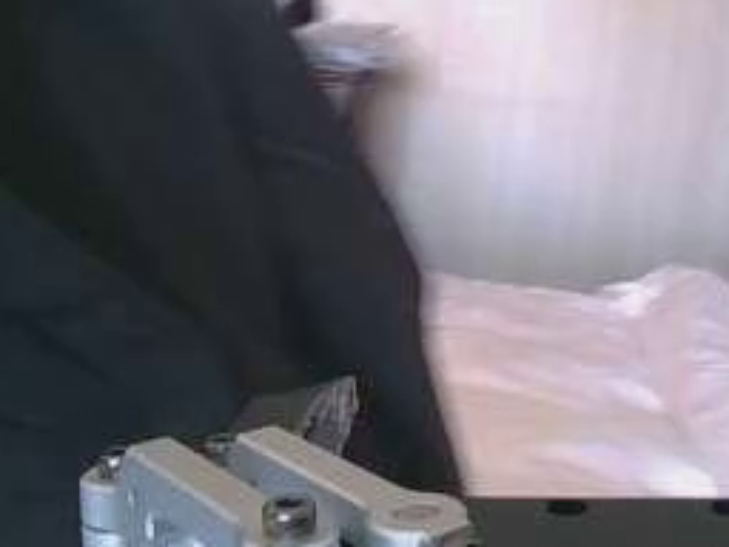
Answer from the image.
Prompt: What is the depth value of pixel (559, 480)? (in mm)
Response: 974 mm from the camera.

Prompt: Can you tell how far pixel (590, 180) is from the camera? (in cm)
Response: Estimated at 378.7 cm.

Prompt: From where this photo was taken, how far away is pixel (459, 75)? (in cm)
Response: Approximately 374.5 cm.

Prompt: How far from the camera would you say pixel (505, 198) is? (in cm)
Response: I'd estimate 381.9 cm.

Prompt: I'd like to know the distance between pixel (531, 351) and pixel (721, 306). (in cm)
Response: Roughly 29.2 cm.

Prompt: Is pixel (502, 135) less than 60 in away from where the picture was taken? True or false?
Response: False.

